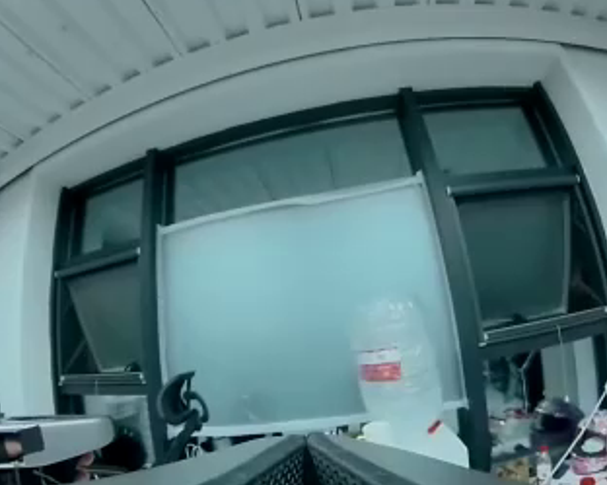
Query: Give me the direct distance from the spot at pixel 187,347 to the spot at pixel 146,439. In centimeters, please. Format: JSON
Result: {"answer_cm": 72.8}
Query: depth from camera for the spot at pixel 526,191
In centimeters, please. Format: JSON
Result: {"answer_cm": 134.4}
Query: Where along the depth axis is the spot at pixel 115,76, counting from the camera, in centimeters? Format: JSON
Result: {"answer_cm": 155.3}
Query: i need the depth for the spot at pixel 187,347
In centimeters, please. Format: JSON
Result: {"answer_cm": 147.6}
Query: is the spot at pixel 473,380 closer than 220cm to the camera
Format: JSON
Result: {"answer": true}
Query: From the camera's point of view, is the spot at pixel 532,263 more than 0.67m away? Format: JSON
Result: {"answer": true}
